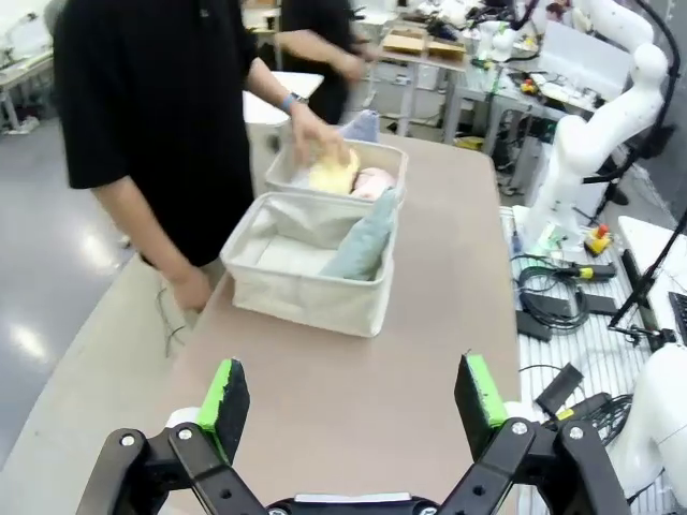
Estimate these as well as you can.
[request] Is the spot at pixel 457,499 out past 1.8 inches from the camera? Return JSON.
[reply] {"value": true}
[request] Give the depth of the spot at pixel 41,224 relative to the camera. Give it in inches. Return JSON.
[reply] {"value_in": 85.9}
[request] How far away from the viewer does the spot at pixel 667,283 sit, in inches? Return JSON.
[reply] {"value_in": 36.5}
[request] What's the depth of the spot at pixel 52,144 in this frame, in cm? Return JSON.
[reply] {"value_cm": 297.2}
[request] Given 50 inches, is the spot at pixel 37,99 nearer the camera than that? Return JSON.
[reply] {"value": false}
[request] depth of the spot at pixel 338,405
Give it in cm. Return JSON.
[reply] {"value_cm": 58.9}
